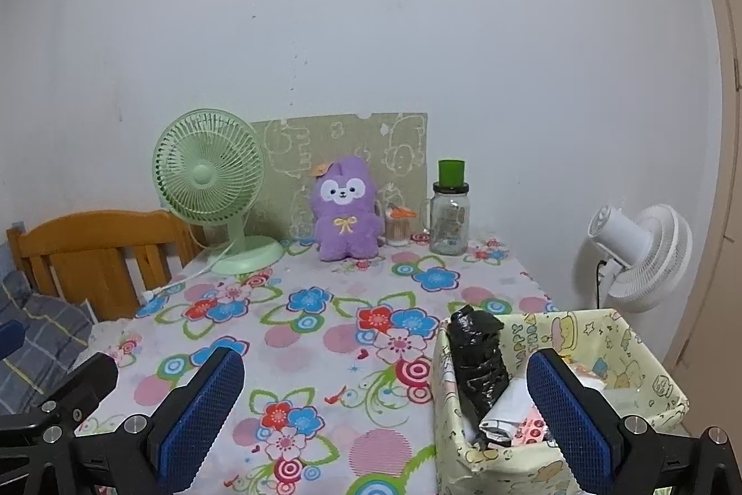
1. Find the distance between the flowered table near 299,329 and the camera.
about 46.6 centimetres
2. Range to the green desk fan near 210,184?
about 52.0 centimetres
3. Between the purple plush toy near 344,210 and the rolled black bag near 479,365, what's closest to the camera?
the rolled black bag
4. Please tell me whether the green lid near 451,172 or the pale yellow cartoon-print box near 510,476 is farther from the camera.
the green lid
